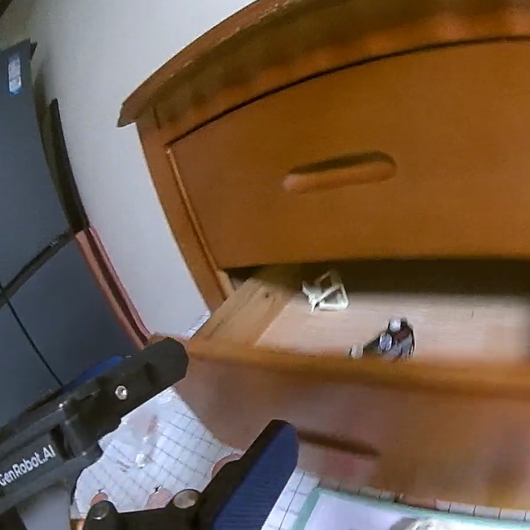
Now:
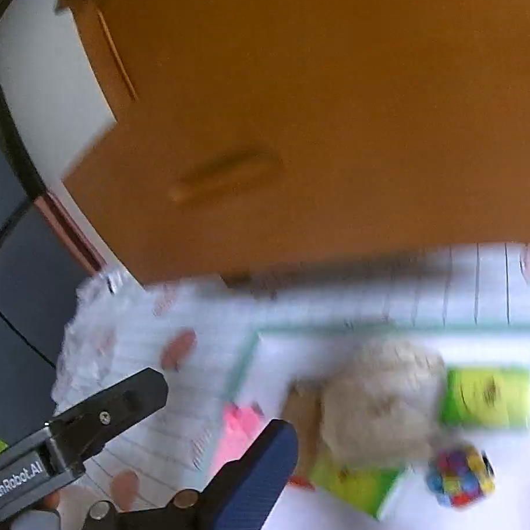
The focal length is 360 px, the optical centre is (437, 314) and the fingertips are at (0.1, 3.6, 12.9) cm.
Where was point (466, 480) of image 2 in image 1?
out of view
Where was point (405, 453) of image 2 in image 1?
out of view
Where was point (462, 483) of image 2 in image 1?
out of view
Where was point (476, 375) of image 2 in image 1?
out of view
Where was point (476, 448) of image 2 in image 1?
out of view
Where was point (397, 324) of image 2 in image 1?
[440, 509]
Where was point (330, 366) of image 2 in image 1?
out of view
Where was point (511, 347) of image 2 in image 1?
out of view
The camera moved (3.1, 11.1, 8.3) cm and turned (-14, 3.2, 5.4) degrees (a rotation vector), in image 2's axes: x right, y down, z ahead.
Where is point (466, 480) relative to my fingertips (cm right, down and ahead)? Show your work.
Match in image 1: out of view, so can't triangulate
Depth ≈ 20.7 cm
Right of the camera ≈ 1.8 cm
Down from the camera ≈ 10.3 cm
Offset = (right, down, depth) - fingertips = (1.8, 10.3, 20.7) - (0.1, 3.6, 12.9) = (1.7, 6.7, 7.8) cm
Between the fingers? no
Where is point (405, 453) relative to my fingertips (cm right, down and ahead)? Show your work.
Match in image 1: out of view, so can't triangulate
Depth ≈ 21.6 cm
Right of the camera ≈ -2.0 cm
Down from the camera ≈ 8.9 cm
Offset = (right, down, depth) - fingertips = (-2.0, 8.9, 21.6) - (0.1, 3.6, 12.9) = (-2.1, 5.3, 8.7) cm
Between the fingers? no
